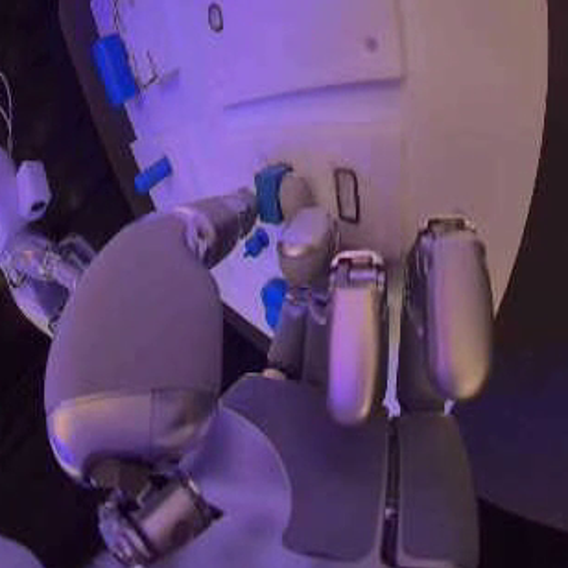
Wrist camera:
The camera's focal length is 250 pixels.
Q: Need to know the nearer one: the spot at pixel <401, 124> or the spot at pixel <367, 235>.
Options: the spot at pixel <367, 235> | the spot at pixel <401, 124>
A: the spot at pixel <401, 124>
Q: What is the depth value of the spot at pixel <419, 83>?
Options: 4.0 in | 2.8 in | 1.4 in | 2.0 in
A: 2.8 in
Q: Which of the spot at pixel <443, 80> or the spot at pixel <305, 113> is the shorter distance from the camera?
Options: the spot at pixel <443, 80> | the spot at pixel <305, 113>
A: the spot at pixel <443, 80>
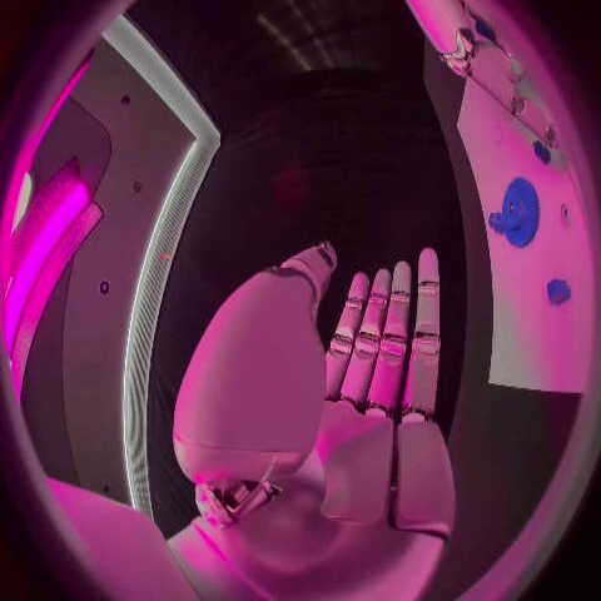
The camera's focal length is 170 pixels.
Q: What is the depth value of the spot at pixel <159, 207>?
Options: 80.3 in | 39.0 in
A: 39.0 in
